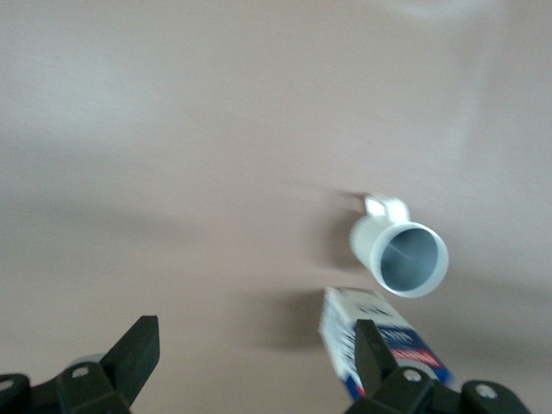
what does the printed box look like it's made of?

Thin cardboard

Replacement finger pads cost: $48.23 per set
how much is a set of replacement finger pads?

A set of replacement finger pads costs $48.23.

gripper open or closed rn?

Open

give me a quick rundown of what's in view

A white mug and a small box with white, blue and red printing are on a plain, pale surface. The mug is just above the box, with its opening facing the camera. Two black gripper fingers show along the bottom edge, and the right one overlaps the box.

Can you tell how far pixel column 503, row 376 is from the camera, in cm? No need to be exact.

51 centimeters

